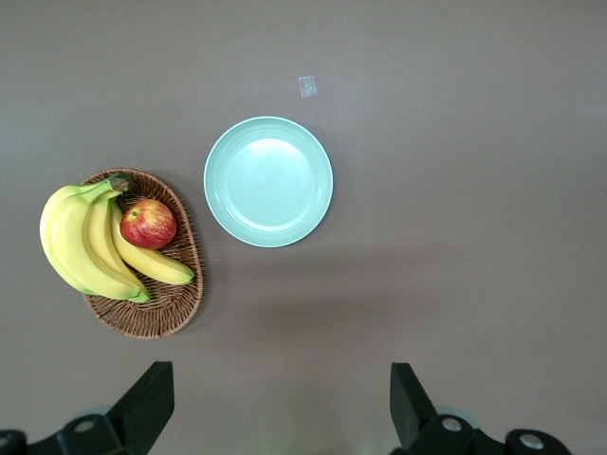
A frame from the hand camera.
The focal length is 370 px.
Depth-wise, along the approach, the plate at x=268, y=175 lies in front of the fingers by 42.4cm.
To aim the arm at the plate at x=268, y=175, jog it 4.9cm left and 11.3cm up.
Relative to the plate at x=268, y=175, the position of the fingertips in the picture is lower.
